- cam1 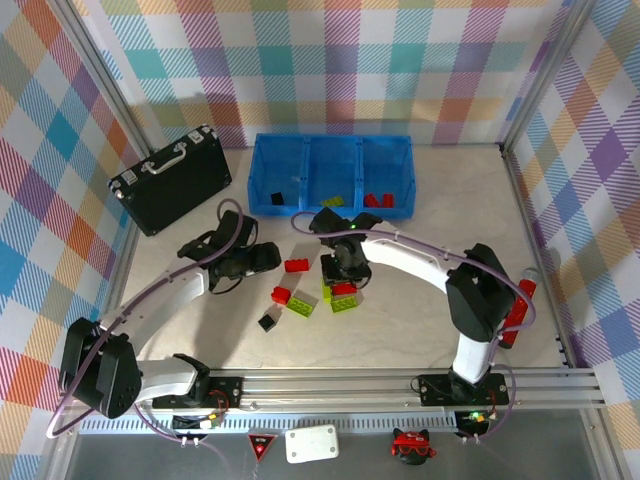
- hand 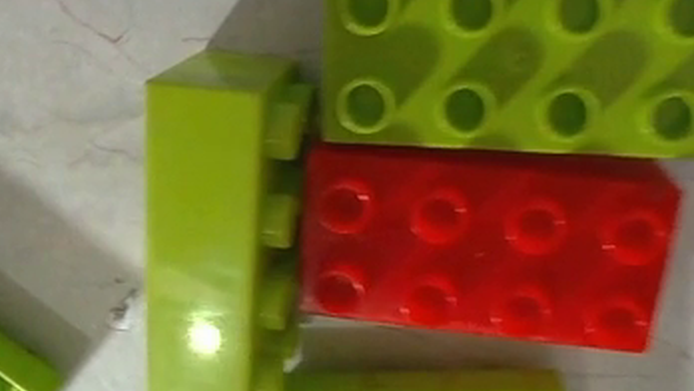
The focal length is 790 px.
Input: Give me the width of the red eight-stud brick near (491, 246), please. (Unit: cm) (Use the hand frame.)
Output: 3.2 cm
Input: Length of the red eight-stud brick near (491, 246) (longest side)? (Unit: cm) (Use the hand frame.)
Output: 6.2 cm
